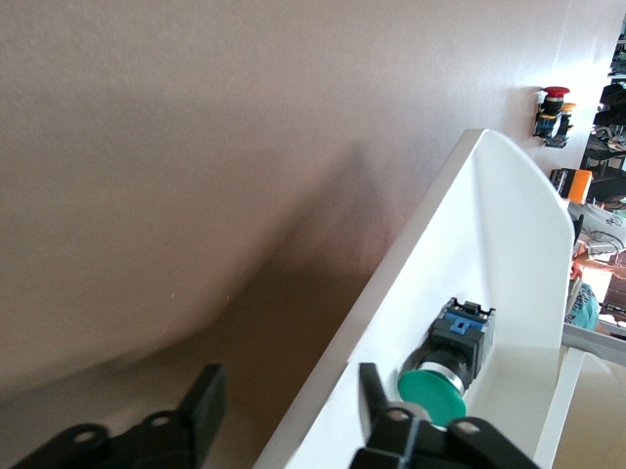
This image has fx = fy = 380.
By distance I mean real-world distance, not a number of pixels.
As the crow flies, the spot at (x=29, y=293) to the spot at (x=45, y=194) is 3.4 cm.
As the crow flies, the spot at (x=48, y=341) to the spot at (x=454, y=177) is 19.6 cm.
In this image, the spot at (x=354, y=249) is behind the spot at (x=48, y=341) by roughly 14.6 cm.
By my estimate, the spot at (x=454, y=177) is 20.2 cm from the camera.
The depth of the spot at (x=332, y=290) is 27.3 cm.
